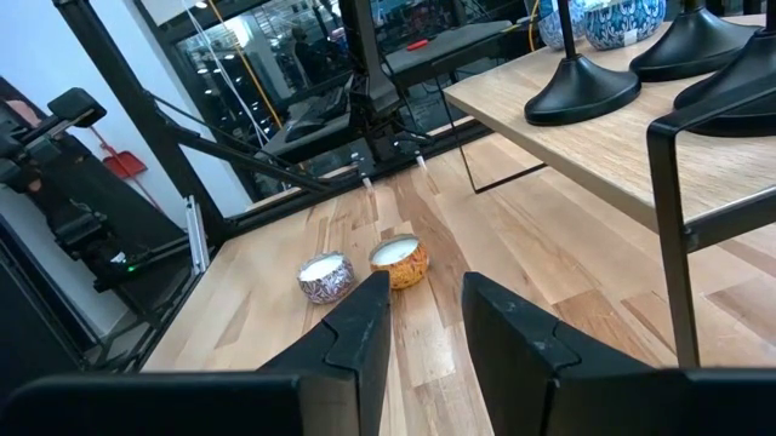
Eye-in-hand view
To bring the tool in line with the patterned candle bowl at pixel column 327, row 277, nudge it left.
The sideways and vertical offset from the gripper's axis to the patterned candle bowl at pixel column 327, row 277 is 3 inches to the left and 6 inches down.
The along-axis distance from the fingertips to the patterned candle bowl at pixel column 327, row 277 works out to 11 inches.
